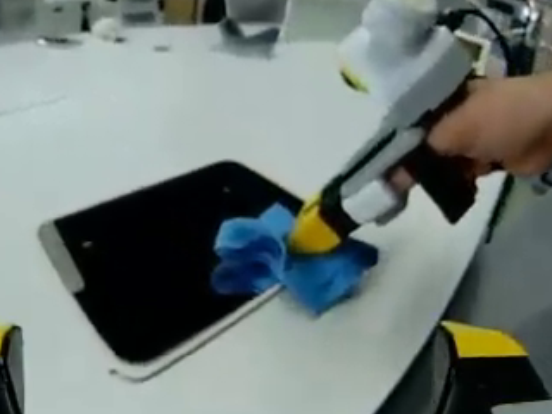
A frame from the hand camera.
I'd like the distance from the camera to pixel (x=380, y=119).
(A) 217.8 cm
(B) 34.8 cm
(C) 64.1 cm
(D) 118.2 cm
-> (C)
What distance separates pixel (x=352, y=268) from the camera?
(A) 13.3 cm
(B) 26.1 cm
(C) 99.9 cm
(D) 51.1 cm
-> (B)
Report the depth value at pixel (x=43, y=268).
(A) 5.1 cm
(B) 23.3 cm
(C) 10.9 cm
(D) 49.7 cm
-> (B)
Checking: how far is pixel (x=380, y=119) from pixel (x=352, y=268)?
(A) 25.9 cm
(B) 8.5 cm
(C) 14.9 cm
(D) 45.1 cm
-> (D)
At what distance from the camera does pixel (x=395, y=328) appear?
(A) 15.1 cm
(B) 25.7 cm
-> (B)
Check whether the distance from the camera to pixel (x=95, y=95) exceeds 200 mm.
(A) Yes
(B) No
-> (A)
